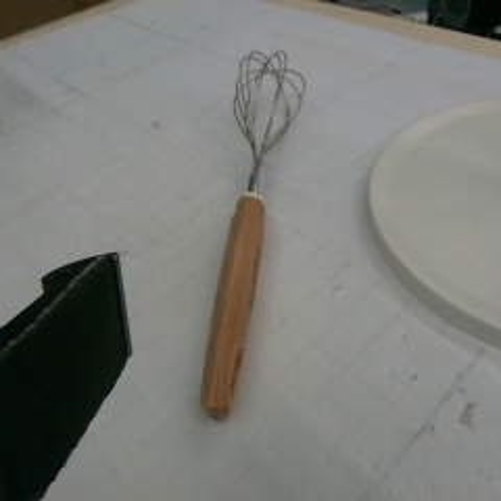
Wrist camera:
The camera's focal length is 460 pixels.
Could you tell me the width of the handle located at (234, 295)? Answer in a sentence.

The real width of the handle located at (234, 295) is roughly 1.6 cm.

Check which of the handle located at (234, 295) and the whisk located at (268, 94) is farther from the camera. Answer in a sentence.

Between the handle located at (234, 295) and the whisk located at (268, 94), the more distant from the lens is the whisk.

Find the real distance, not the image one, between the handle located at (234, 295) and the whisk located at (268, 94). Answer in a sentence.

Between the handle located at (234, 295) and the whisk located at (268, 94), the distance is 22.9 cm.

